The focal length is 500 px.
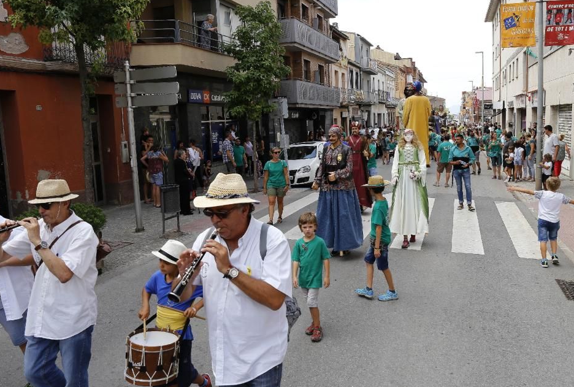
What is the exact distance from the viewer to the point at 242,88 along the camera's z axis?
16.1 meters

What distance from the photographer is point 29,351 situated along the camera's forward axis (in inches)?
134

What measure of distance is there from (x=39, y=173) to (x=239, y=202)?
34.8ft

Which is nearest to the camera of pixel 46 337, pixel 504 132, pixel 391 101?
pixel 46 337

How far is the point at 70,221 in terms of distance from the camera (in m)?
3.46

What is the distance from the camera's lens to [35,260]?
3590mm

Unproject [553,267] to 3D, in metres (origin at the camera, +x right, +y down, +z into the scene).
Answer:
(4.03, 1.11, 7.56)

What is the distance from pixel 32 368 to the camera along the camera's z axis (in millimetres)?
3375

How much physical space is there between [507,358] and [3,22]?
11318mm

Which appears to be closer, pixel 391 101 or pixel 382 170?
pixel 382 170

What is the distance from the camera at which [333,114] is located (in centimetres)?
3767

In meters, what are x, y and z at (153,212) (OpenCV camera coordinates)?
(-3.48, 0.50, 13.14)

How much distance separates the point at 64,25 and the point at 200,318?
7.60 m

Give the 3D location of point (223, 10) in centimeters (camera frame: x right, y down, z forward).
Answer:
(-226, -654, 1791)

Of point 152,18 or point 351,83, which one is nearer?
point 152,18

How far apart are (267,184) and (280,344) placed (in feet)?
26.1

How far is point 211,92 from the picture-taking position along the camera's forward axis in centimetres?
1882

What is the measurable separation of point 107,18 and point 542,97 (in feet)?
41.6

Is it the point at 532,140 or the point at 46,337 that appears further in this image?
the point at 532,140

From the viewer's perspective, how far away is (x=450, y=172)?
17209 mm

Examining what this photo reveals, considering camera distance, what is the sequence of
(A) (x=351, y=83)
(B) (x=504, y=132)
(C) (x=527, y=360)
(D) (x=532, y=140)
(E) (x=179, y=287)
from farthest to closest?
(A) (x=351, y=83) → (B) (x=504, y=132) → (D) (x=532, y=140) → (C) (x=527, y=360) → (E) (x=179, y=287)

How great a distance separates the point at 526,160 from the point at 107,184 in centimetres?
1389

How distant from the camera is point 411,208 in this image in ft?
29.0
